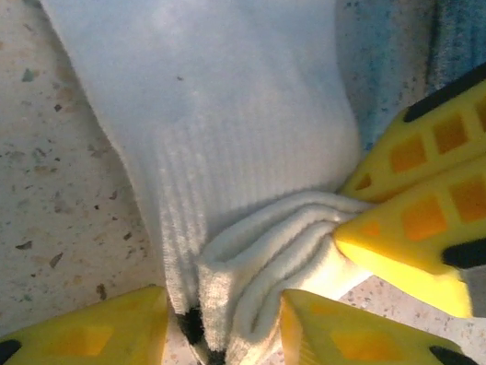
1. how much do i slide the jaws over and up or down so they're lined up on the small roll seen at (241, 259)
0.4 cm right / 1.4 cm up
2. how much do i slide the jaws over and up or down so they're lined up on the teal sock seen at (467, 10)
9.2 cm right / 6.7 cm up
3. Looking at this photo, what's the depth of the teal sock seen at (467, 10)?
roughly 13.6 cm
